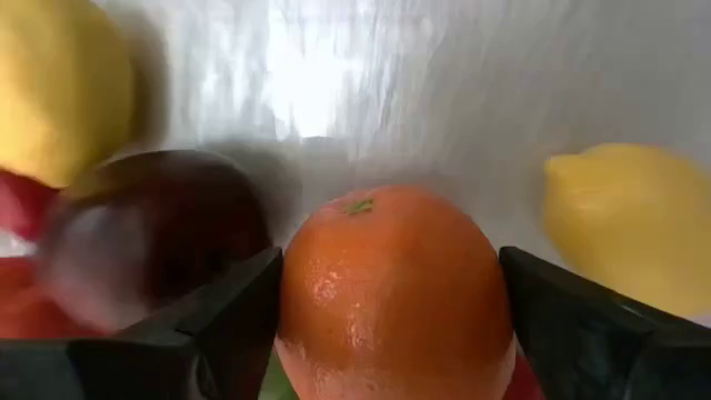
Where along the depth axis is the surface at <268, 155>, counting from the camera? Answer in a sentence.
Seen from the camera, the surface at <268, 155> lies at a depth of 16cm.
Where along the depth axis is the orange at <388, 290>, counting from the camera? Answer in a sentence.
Seen from the camera, the orange at <388, 290> lies at a depth of 8cm.
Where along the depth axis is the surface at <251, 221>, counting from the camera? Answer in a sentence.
Seen from the camera, the surface at <251, 221> lies at a depth of 12cm.
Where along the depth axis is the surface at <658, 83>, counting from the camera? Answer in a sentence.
Seen from the camera, the surface at <658, 83> lies at a depth of 14cm.
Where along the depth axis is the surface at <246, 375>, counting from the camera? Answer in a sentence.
Seen from the camera, the surface at <246, 375> lies at a depth of 8cm.
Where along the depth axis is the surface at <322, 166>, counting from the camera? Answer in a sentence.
Seen from the camera, the surface at <322, 166> lies at a depth of 16cm.
